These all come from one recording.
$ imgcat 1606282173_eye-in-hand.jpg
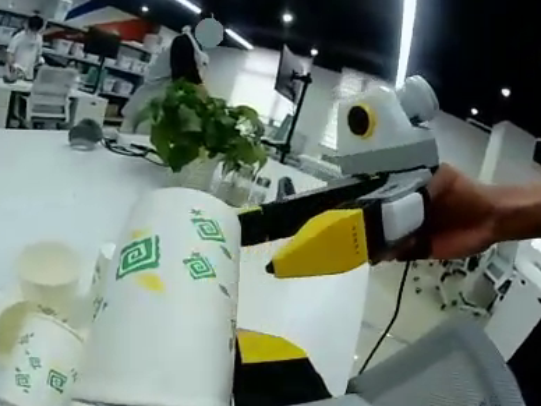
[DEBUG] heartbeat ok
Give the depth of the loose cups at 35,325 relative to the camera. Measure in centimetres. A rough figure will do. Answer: The loose cups at 35,325 appear at a camera distance of 17 centimeters.
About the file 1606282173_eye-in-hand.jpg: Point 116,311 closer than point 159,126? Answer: Yep
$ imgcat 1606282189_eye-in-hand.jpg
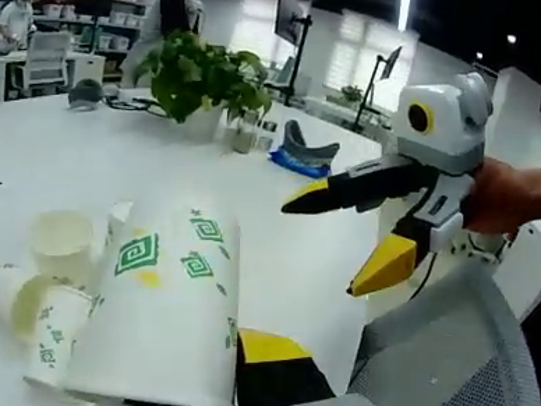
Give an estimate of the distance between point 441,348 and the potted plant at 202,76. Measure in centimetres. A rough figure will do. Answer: A straight line from point 441,348 to the potted plant at 202,76 would be 76 centimeters long.
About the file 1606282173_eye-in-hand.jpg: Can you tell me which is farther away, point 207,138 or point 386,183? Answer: Between point 207,138 and point 386,183, the greater distance from the camera belongs to point 207,138.
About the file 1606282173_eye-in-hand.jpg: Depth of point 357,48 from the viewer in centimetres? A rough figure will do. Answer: The picture puts point 357,48 at a depth of 480 centimeters.
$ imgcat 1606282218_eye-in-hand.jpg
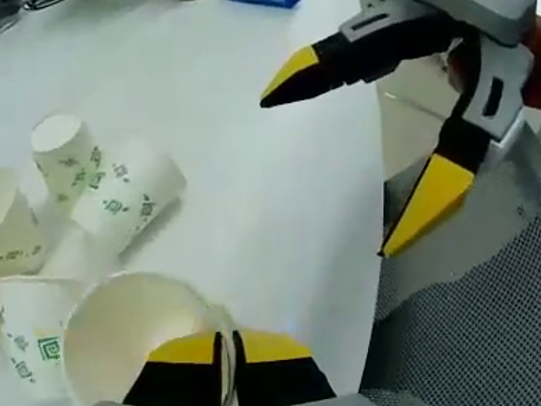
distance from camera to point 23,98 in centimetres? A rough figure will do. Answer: In camera coordinates, point 23,98 has a depth of 32 centimeters.
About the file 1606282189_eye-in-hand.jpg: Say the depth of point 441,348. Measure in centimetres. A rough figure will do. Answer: The camera is separated from point 441,348 by 28 centimeters.
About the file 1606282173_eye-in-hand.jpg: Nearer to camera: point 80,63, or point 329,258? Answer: Between point 80,63 and point 329,258, the one that comes first in depth is point 329,258.
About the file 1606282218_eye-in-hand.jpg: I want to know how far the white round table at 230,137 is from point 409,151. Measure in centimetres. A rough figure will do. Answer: The real-world distance between the white round table at 230,137 and point 409,151 is approximately 168 centimeters.
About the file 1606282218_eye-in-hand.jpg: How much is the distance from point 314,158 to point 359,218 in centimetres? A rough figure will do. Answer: Between point 314,158 and point 359,218, the distance is 9 centimeters.
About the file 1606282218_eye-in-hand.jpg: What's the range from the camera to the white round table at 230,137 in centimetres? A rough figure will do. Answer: Relative to the camera, the white round table at 230,137 sits at a depth of 33 centimeters.
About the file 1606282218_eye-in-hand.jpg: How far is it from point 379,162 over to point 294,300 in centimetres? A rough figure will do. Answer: As the crow flies, point 379,162 to point 294,300 is 20 centimeters.
